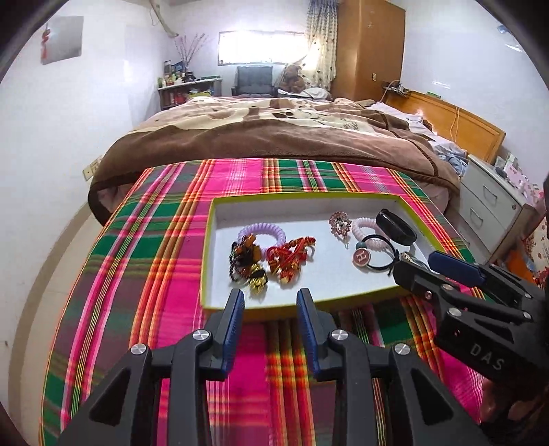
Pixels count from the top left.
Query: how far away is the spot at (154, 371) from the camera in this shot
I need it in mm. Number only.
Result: 61
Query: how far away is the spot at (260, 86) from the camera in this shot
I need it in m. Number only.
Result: 2.095
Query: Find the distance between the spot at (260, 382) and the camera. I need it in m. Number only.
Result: 0.136
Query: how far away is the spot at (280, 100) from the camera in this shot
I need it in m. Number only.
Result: 1.229
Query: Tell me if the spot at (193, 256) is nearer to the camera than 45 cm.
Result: Yes.
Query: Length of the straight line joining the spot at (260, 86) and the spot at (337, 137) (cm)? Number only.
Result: 203.0
